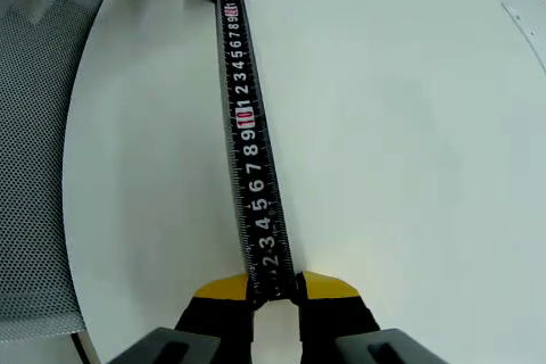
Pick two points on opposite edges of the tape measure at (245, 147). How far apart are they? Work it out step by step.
Physical span ≈ 2.3 cm
Endpoints: (229, 150), (269, 143)
Apparent span = √((269 − 229)² + (150 − 143)²) = 41 px
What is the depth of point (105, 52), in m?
0.177
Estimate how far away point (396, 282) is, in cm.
12.1
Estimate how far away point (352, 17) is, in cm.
16.8
